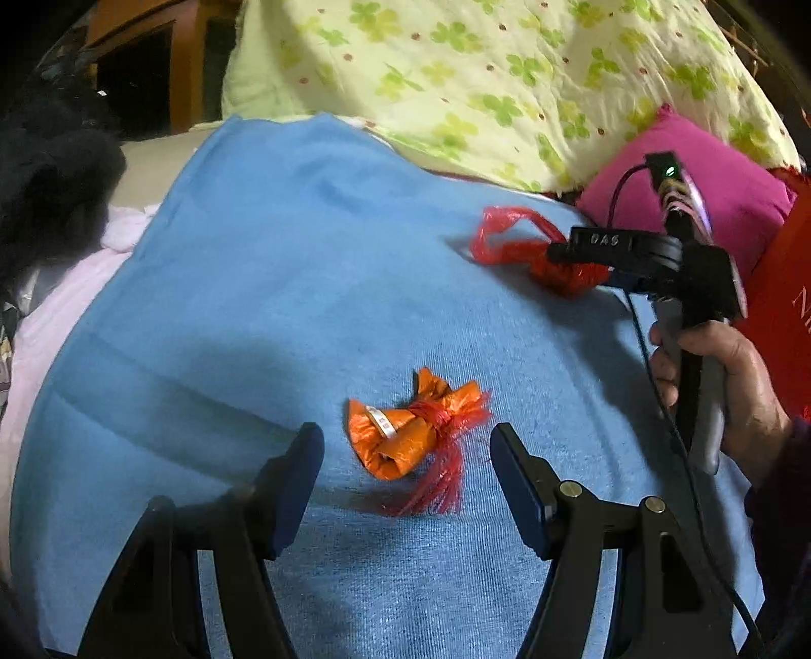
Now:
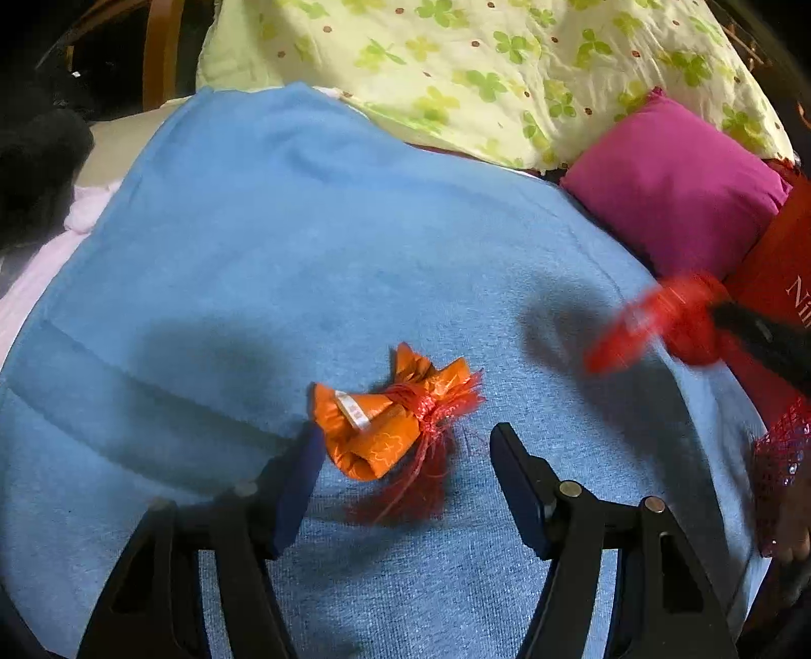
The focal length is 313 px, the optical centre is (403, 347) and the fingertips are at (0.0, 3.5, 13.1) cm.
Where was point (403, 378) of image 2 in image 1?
[424, 396]
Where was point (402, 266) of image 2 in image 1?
[427, 295]
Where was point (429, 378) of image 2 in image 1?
[445, 396]
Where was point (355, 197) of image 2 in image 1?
[382, 227]
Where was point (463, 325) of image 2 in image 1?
[481, 349]
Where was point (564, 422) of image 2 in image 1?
[570, 433]
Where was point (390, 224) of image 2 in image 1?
[415, 254]
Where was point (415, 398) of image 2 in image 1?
[434, 412]
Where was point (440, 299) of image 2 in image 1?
[460, 326]
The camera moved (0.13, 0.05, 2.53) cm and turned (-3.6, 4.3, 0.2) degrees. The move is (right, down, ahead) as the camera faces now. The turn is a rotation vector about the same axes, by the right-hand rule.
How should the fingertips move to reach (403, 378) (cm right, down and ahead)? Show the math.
Match in image 1: (424, 396)
Lens distortion: small
Corrected for the turn = (424, 396) rotated by (3.6, -4.3, -0.2) degrees = (401, 376)
Disparity in x = 401 - 403 = -2 px, too small to triangulate
Estimated depth ≈ 14.7 cm
Right of the camera = (x - centre x) × depth / focal length = (403 - 403) × 14.7 / 313 = 0.0 cm
Down from the camera = (y - centre y) × depth / focal length = (378 - 347) × 14.7 / 313 = 1.5 cm
Offset = (right, down, depth) - fingertips = (0.0, 1.5, 14.7) - (0.0, 3.5, 13.1) = (0.0, -2.0, 1.6) cm
Between the fingers? no
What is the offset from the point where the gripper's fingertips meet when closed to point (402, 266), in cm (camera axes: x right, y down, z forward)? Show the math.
Match in image 1: (427, 295)
Lens distortion: small
Corrected for the turn = (427, 295) rotated by (3.6, -4.3, -0.2) degrees = (403, 275)
Disparity in y = 275 - 266 = 9 px, too small to triangulate
Estimated depth ≈ 20.8 cm
Right of the camera = (x - centre x) × depth / focal length = (402 - 403) × 20.8 / 313 = -0.1 cm
Down from the camera = (y - centre y) × depth / focal length = (266 - 347) × 20.8 / 313 = -5.4 cm
Offset = (right, down, depth) - fingertips = (-0.1, -5.4, 20.8) - (0.0, 3.5, 13.1) = (-0.1, -8.9, 7.7) cm
Between the fingers? no
